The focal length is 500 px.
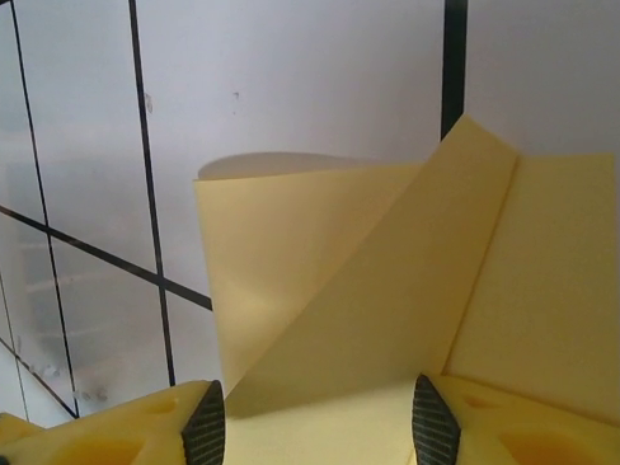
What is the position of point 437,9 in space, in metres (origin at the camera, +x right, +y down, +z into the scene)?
(0.020, -0.035, 0.078)

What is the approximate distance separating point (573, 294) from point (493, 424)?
0.073 ft

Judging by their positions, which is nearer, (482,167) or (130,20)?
(482,167)

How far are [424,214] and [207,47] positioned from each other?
0.069m

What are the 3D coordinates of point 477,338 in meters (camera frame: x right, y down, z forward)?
(0.029, 0.018, 0.086)

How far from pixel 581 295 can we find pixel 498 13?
4.3cm

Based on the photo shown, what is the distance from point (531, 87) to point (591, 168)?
0.014 meters

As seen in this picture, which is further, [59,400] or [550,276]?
[59,400]

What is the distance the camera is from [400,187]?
90 millimetres

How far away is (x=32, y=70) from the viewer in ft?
0.660

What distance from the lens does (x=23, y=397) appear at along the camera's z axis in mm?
330

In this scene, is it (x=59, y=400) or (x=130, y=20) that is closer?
(x=130, y=20)

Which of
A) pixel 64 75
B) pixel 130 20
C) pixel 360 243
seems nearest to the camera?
pixel 360 243

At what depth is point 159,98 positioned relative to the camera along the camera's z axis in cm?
13.9

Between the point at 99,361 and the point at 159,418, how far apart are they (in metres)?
0.156

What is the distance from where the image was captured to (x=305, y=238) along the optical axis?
110 mm

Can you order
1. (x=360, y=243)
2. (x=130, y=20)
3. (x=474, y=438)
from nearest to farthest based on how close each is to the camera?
(x=474, y=438), (x=360, y=243), (x=130, y=20)

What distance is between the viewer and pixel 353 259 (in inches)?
3.88

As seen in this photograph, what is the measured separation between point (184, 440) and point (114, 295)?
129 millimetres

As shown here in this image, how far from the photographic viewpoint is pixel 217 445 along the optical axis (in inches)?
3.59

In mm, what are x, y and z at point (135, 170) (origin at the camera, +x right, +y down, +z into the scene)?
(-55, -20, 158)

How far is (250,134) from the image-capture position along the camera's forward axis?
0.116 metres

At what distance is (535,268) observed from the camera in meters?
0.077
